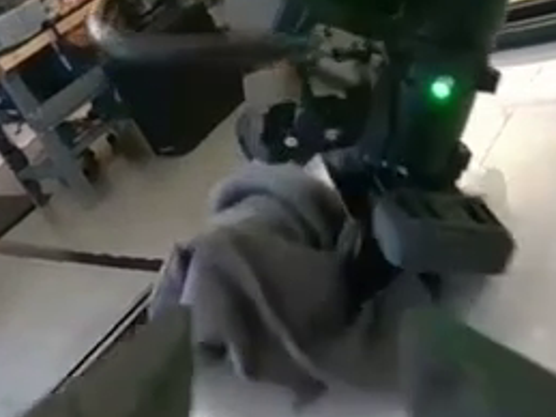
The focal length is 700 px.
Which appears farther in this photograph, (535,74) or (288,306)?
(535,74)

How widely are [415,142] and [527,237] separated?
12.1cm

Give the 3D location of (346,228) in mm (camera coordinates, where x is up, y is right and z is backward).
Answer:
(-10, 34, -348)

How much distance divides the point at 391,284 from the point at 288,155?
0.09 meters

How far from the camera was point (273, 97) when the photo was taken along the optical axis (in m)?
0.33

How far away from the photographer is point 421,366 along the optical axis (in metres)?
0.10

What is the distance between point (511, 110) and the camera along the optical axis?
1.774 ft

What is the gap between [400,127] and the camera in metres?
0.33

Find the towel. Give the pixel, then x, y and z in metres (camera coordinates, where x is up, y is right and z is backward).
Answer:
(271,291), at (-0.039, -0.003, -0.326)

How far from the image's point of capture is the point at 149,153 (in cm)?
396.8

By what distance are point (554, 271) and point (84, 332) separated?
240.5cm

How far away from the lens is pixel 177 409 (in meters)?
0.09

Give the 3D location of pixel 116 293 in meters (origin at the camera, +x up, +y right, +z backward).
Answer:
(-0.337, -0.641, -2.731)

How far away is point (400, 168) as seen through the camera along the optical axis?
33.5 cm

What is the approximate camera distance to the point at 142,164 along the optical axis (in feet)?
12.88

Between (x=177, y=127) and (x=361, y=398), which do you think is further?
(x=177, y=127)

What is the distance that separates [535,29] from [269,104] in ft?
1.27

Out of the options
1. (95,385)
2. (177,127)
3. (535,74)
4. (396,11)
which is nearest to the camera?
(95,385)
